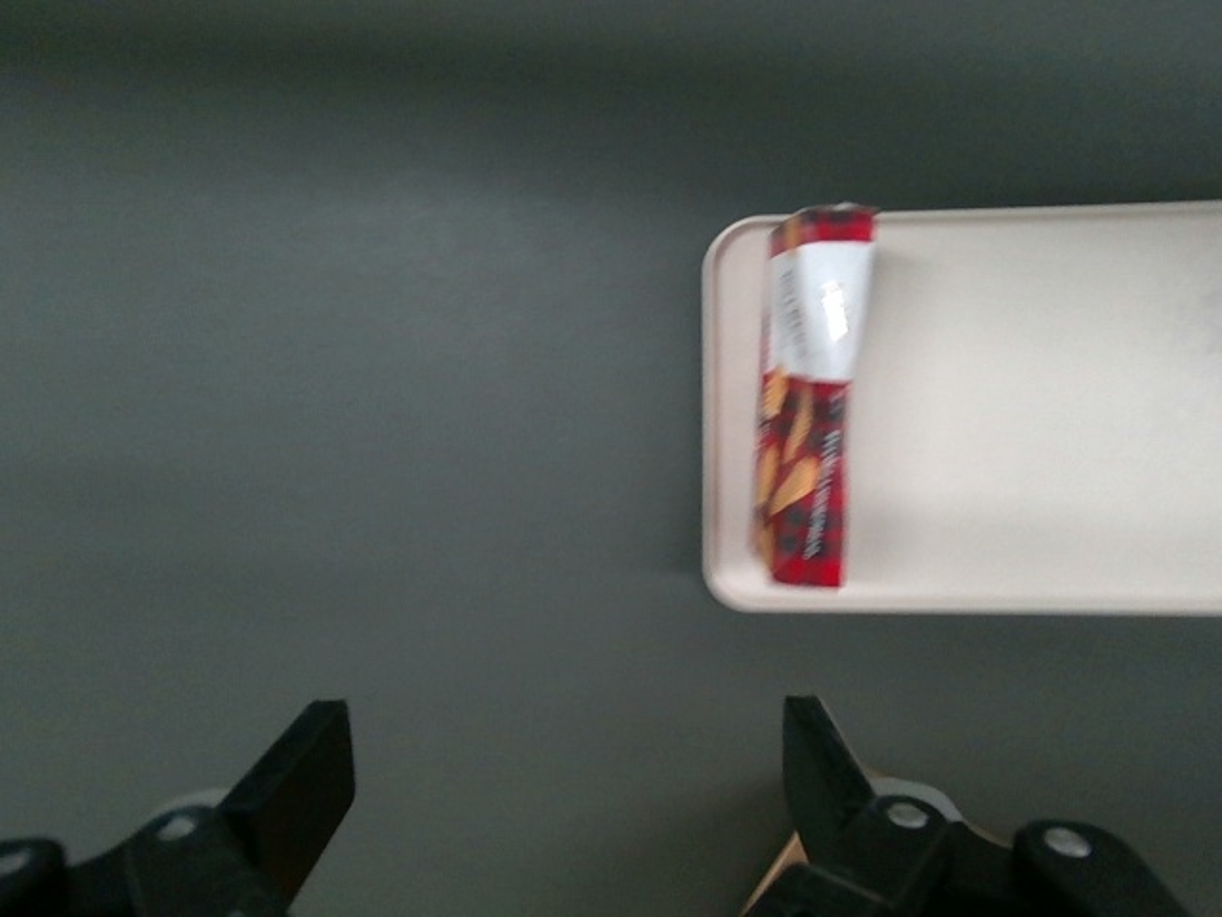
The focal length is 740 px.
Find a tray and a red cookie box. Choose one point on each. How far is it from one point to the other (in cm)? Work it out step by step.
Tray: pixel (1032, 423), depth: about 48.6 cm
Red cookie box: pixel (810, 411), depth: about 41.6 cm
Difference across the image: about 16.5 cm
Depth difference = 48.6 - 41.6 = 7.0 cm
Total distance = sqrt(difference across the image^2 + depth difference^2) = sqrt(16.5^2 + 7.0^2) = 17.9 cm
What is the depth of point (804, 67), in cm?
46.8
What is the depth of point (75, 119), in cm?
51.6
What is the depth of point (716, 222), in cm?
48.7
